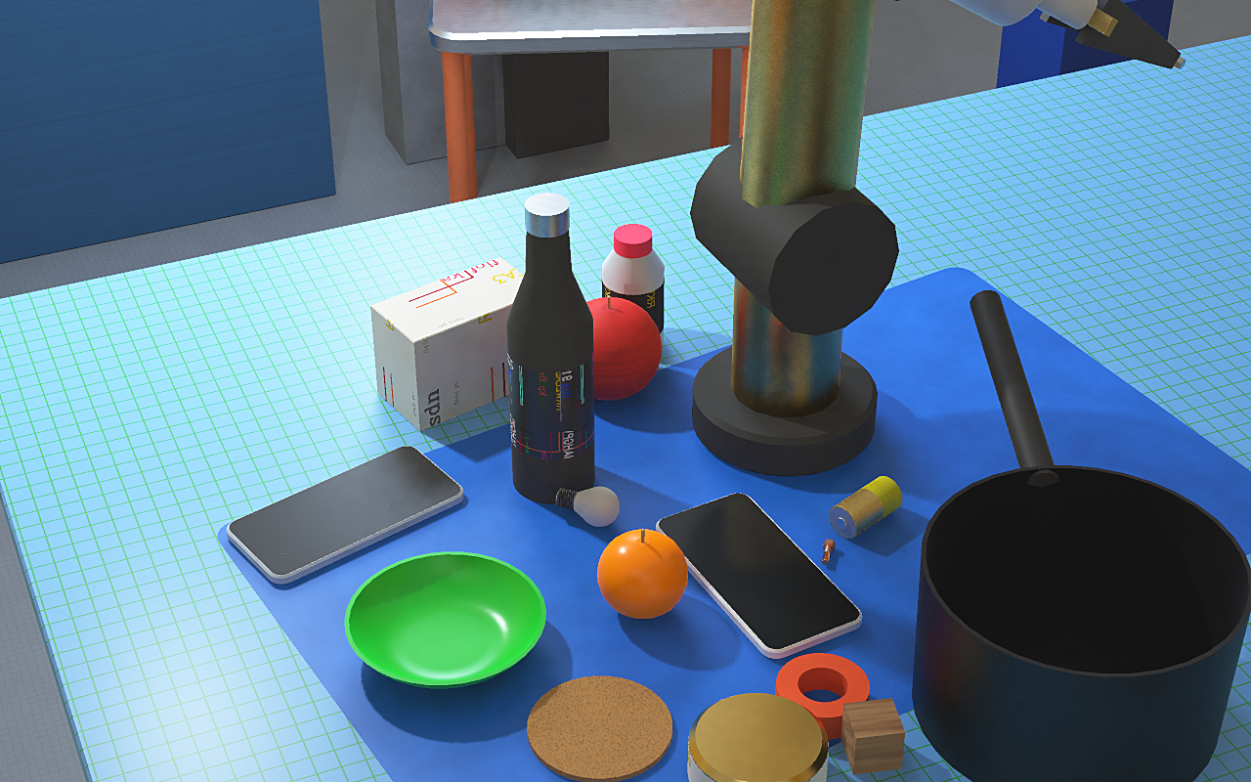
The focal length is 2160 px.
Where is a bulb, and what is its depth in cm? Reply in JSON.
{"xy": [591, 504], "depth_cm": 151.4}
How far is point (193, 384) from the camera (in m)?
1.675
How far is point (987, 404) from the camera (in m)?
1.652
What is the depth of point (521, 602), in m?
1.442
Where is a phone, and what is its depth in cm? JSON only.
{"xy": [759, 576], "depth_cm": 147.4}
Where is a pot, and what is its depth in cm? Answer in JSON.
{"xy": [1072, 608], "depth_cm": 145.3}
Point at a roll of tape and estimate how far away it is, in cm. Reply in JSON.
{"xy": [825, 678], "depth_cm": 138.9}
